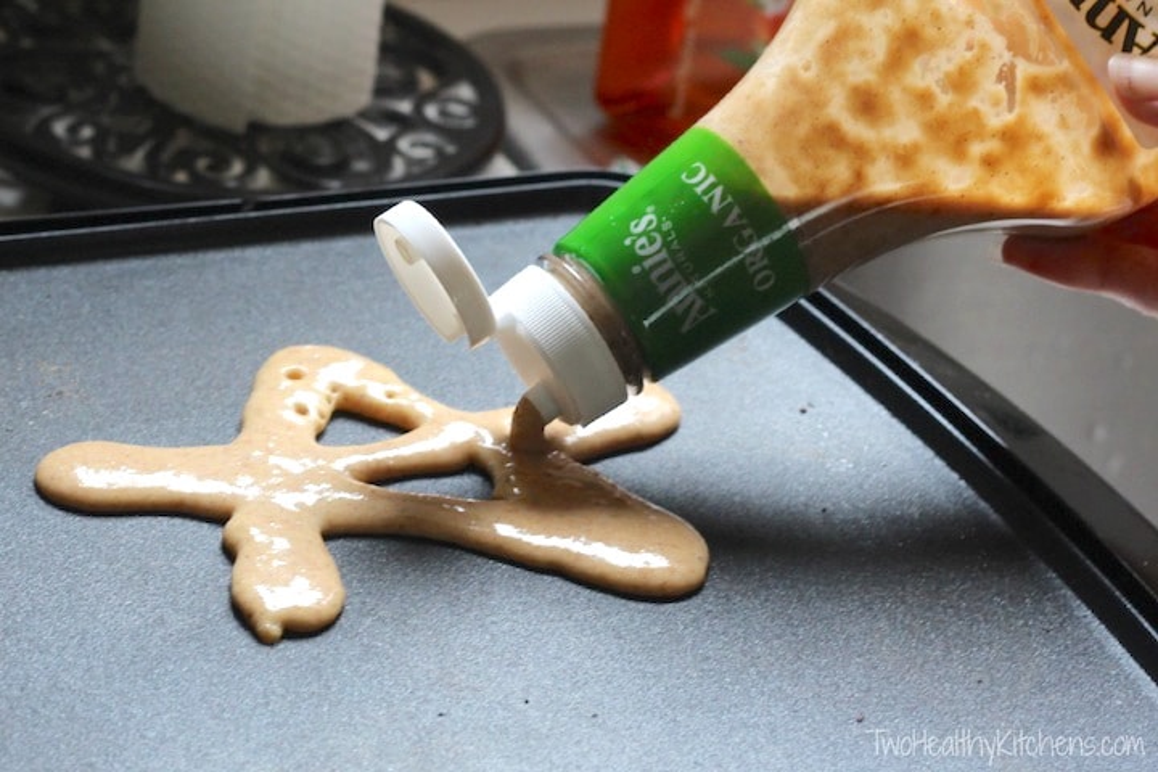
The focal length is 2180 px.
How far does the camera sit from the white flip-top lid?
1. 100.9 centimeters
2. 46.3 centimeters
3. 9.7 centimeters
4. 21.2 centimeters
=> 2
Depth reading at point (341, 555)?
1. 76.6 centimeters
2. 46.5 centimeters
=> 2
the depth at the pancake batter blob?
1. 32.1 centimeters
2. 47.5 centimeters
=> 2
Relative to the camera, is the green bottle label nearer than point (1049, 393)?
1. Yes
2. No
=> 1
i need the depth for point (751, 124)
1. 46.2 centimeters
2. 22.3 centimeters
=> 1
Estimate depth: point (960, 332).
1. 91.0 centimeters
2. 62.4 centimeters
=> 2
